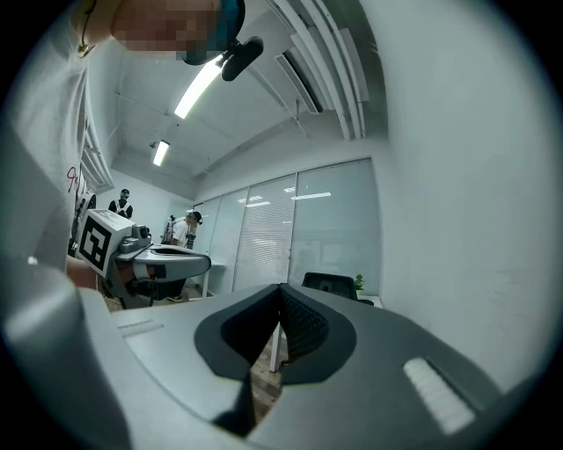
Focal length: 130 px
Prompt: Depth reading at the point at 388,181 (m)? Roughly is fine.
Response: around 1.4 m

Prompt: Depth reading at the point at 333,127 (m)? Roughly is fine.
Response: around 2.0 m

Prompt: Depth reading at the point at 239,204 (m)? Roughly is fine.
Response: around 2.9 m

Prompt: Depth reading at the point at 292,220 (m)? Roughly is fine.
Response: around 2.1 m

Prompt: Depth reading at the point at 237,265 (m)? Roughly is fine.
Response: around 2.5 m

Prompt: Depth reading at the point at 266,132 (m)? Roughly is fine.
Response: around 2.8 m

Prompt: 0.2 m — is the point at 172,279 closer than that to the camera?
Response: yes

